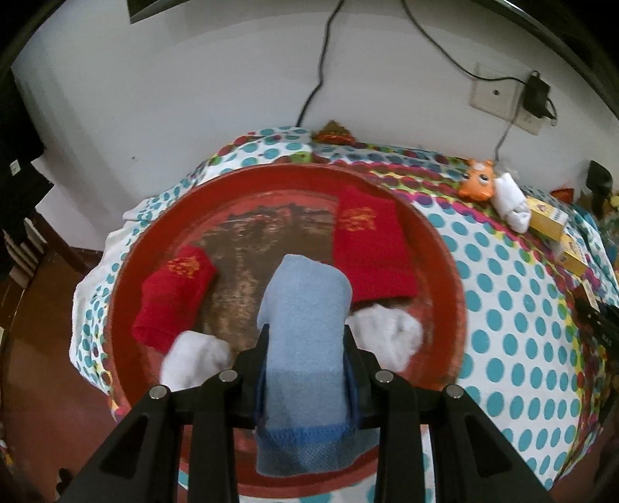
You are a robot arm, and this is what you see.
Operator: If a level laser beam moves downward across the image from its top, which of the orange toy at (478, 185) or the light blue sock at (308, 432) does it cross first?
Robot: The orange toy.
Operator: In a Cartesian frame with y pointing up over the image, would subtracting the y of the red sock at (370, 250) from the y of the white sock at (196, 357) give a negative or positive number?
Robot: Negative.
Operator: If this photo were printed on thin paper and held up to a light, would the orange toy look to the right or left of the light blue sock at (308, 432) when seen from the front?
Robot: Right.
Operator: If you listed the objects in the order a Hebrew reader scans a line, which comes first, the red sock at (370, 250) or the white sock at (196, 357)?
Robot: The red sock.
Operator: In a depth map where nearer surfaces are rendered brighter, which of the orange toy or the light blue sock at (308, 432) would appear brighter?
Robot: The light blue sock.
Operator: Between saying the orange toy is on the photo's right and saying it is on the photo's left, which is accurate, the first or the second?
Robot: The first.
